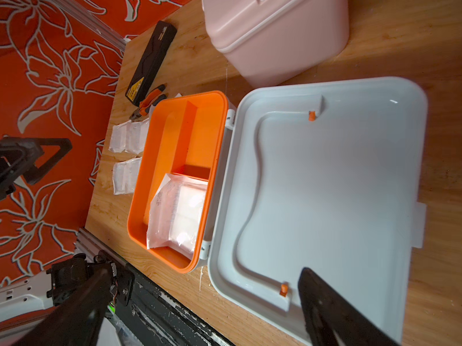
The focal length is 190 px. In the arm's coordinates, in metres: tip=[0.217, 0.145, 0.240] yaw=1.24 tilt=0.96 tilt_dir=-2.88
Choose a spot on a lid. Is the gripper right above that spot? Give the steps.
Lid: pixel (324, 195)
Spot straight below the gripper: (290, 254)
Gap right in the image ≈ 0.037 m
Gap up in the image ≈ 0.054 m
Image right, in the arm's axes = (cos(yaw), sin(yaw)) = (cos(1.24), sin(1.24)) = (0.325, 0.946)
Image up, in the arm's axes = (-sin(yaw), cos(yaw)) = (-0.946, 0.325)
Move = gap right × image right + gap up × image up = 0.037 × (0.325, 0.946) + 0.054 × (-0.946, 0.325) = (-0.039, 0.053) m
New position = tip + move = (0.217, 0.145) + (-0.039, 0.053) = (0.178, 0.198) m
Distance to move = √((-0.039)² + 0.053²) = 0.066 m
Lined up (within 0.02 m)? 0.066 ≥ 0.02, so no
